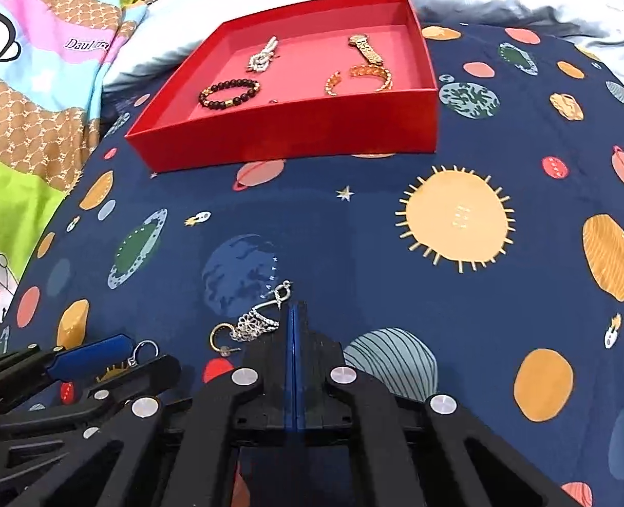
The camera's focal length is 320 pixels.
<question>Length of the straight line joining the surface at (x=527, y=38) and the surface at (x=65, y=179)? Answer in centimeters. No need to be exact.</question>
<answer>66</answer>
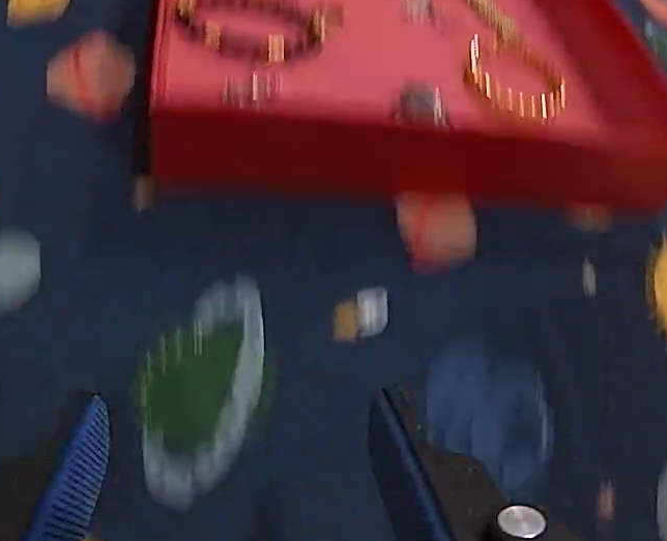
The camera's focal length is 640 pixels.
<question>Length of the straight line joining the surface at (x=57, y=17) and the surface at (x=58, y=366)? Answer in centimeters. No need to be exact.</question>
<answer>19</answer>
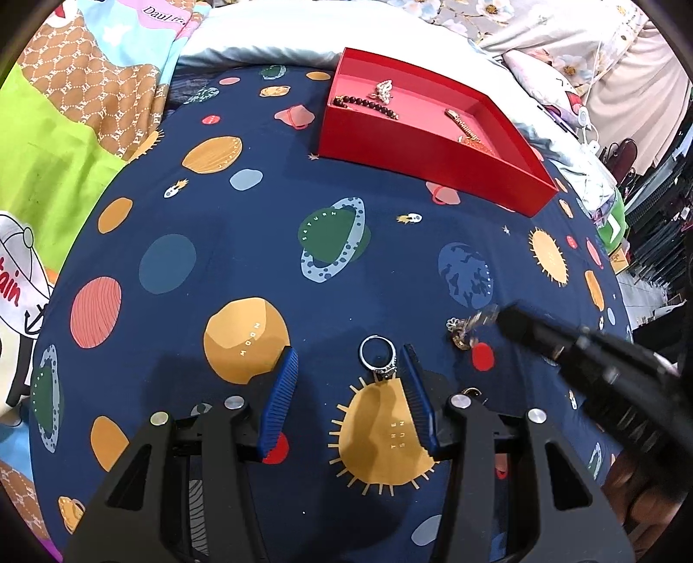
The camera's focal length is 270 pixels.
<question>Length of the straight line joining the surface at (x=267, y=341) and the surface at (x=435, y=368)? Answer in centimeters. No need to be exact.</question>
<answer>10</answer>
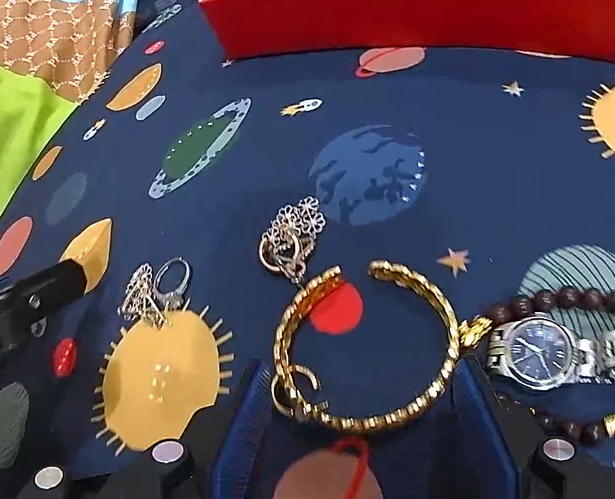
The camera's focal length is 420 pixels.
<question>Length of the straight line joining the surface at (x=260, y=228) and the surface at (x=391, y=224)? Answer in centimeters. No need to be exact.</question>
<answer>5</answer>
